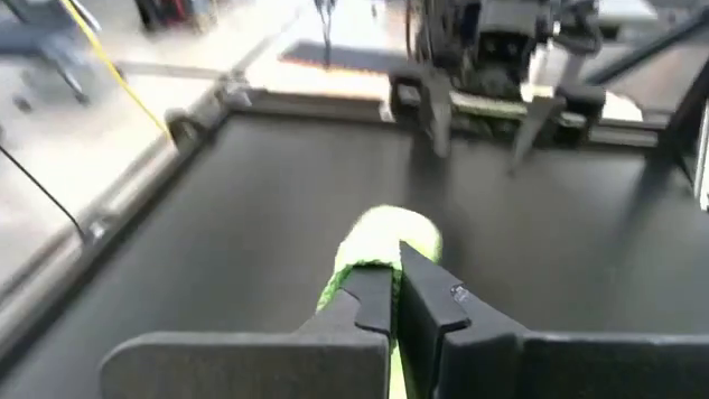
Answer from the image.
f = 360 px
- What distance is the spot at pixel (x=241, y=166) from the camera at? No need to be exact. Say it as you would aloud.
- fifty-six centimetres
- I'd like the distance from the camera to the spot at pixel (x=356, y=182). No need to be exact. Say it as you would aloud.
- fifty-two centimetres
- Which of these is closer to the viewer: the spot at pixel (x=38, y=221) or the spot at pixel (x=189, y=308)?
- the spot at pixel (x=189, y=308)
